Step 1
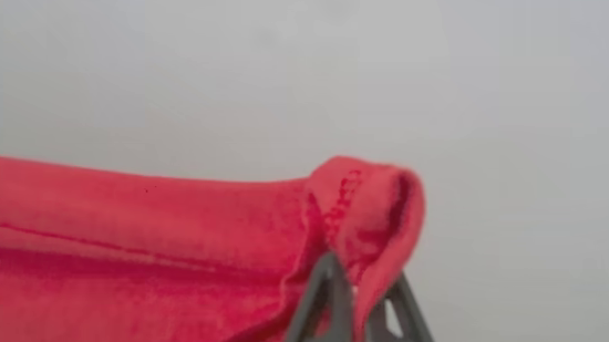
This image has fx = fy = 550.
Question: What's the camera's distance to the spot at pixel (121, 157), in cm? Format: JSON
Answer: {"estimate_cm": 42.1}

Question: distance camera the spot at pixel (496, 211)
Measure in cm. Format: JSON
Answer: {"estimate_cm": 36.4}

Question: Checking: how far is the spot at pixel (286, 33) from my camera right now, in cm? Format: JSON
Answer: {"estimate_cm": 34.4}

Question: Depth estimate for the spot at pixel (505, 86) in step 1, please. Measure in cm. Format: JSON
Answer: {"estimate_cm": 32.4}

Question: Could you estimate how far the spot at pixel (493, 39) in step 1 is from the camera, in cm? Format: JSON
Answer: {"estimate_cm": 31.4}

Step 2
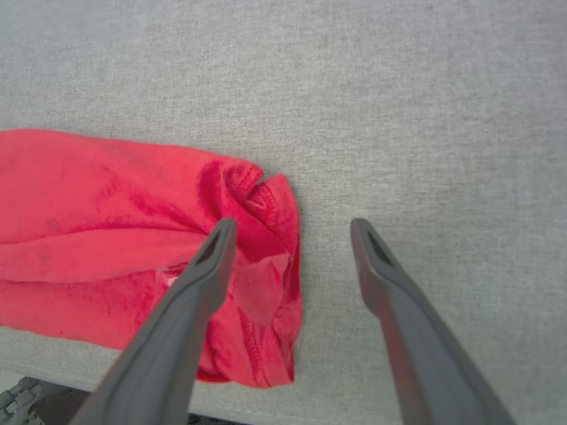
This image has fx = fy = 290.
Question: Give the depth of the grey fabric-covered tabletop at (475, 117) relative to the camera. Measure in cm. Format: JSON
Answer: {"estimate_cm": 14.3}

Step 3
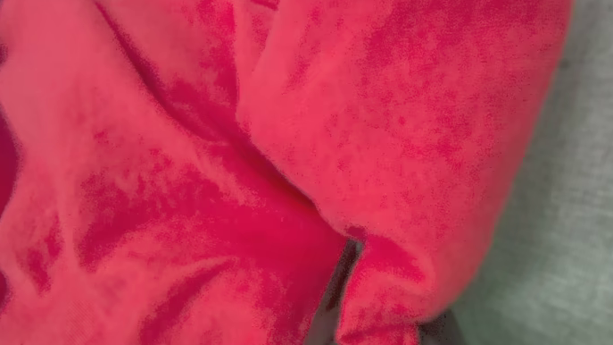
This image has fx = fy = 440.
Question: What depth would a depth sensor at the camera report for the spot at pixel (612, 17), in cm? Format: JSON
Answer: {"estimate_cm": 6.7}

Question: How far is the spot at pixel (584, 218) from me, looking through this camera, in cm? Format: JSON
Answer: {"estimate_cm": 6.8}

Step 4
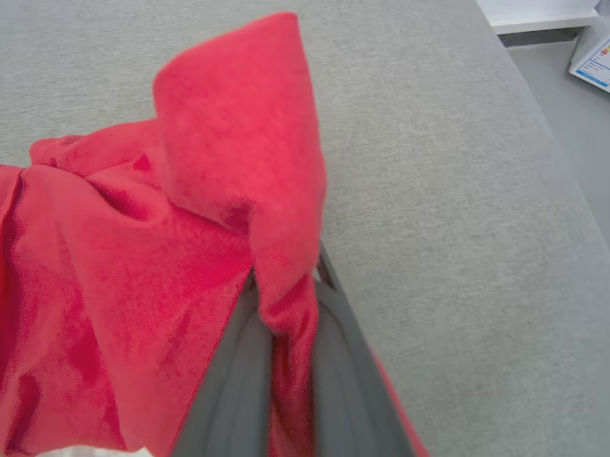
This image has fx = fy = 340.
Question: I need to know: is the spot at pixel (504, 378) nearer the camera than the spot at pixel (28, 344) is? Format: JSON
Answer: {"estimate": false}

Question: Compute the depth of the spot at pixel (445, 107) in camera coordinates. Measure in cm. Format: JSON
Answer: {"estimate_cm": 23.4}

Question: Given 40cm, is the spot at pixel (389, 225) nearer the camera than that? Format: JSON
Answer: {"estimate": true}

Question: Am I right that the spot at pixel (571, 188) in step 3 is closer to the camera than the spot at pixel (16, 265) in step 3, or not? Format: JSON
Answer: {"estimate": true}

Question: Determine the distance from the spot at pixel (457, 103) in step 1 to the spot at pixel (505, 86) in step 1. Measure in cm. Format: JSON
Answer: {"estimate_cm": 3.0}

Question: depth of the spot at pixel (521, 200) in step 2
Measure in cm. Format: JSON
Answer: {"estimate_cm": 13.5}

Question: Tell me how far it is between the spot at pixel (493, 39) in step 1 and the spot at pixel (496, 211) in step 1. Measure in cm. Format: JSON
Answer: {"estimate_cm": 11.8}

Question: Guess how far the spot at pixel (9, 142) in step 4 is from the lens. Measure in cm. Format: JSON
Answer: {"estimate_cm": 19.9}

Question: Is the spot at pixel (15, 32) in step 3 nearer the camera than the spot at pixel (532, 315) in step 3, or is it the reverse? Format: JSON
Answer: {"estimate": "spot at pixel (532, 315) in step 3"}

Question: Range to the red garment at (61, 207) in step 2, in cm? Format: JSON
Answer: {"estimate_cm": 17.9}

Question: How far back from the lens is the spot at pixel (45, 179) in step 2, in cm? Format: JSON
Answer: {"estimate_cm": 18.4}

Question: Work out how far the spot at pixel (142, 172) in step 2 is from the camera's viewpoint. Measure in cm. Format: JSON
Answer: {"estimate_cm": 16.0}

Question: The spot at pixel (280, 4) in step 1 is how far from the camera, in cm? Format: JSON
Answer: {"estimate_cm": 33.7}

